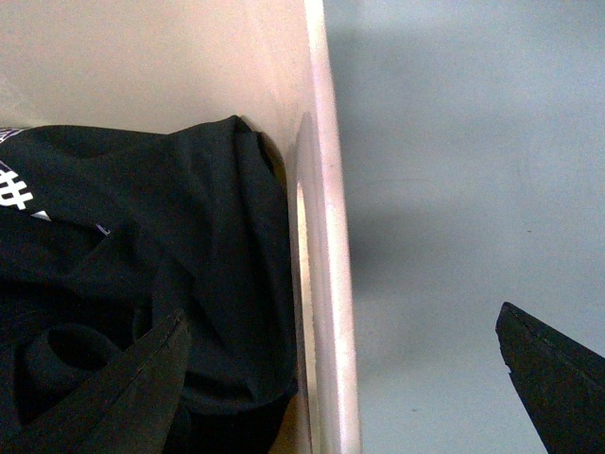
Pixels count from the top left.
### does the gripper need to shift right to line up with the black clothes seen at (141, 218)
no

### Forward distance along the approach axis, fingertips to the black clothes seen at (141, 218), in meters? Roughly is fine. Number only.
0.10

